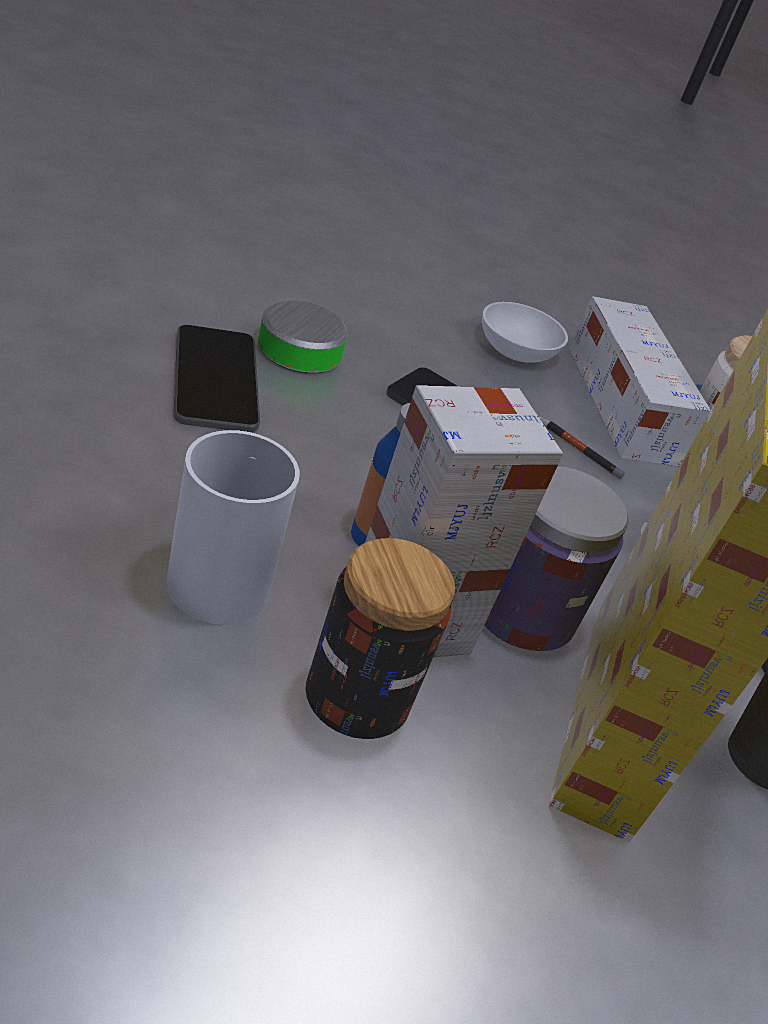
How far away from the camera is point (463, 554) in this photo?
646 millimetres

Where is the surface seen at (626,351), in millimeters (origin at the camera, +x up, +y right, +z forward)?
(164, 248, 1011)

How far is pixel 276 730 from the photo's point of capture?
24.94 inches

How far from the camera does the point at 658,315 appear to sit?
1271mm

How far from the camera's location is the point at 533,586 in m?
0.702

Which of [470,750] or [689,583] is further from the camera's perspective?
[470,750]

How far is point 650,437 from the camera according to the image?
3.189ft

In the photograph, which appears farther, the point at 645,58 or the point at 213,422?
the point at 645,58

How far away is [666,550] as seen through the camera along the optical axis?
0.612 meters

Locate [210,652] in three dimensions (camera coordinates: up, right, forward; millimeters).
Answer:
(-95, -117, 668)

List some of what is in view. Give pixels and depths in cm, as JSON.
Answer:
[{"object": "can", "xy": [302, 337], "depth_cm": 94.0}, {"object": "mug", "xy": [227, 529], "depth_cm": 63.2}]

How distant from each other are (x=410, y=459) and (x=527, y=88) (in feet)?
5.050

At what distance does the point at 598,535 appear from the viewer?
2.220ft

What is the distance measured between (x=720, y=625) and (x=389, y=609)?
0.181 metres

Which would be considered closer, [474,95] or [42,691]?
[42,691]

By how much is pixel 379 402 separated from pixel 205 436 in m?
0.321

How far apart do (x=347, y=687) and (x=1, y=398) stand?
410mm

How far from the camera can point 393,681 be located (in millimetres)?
603
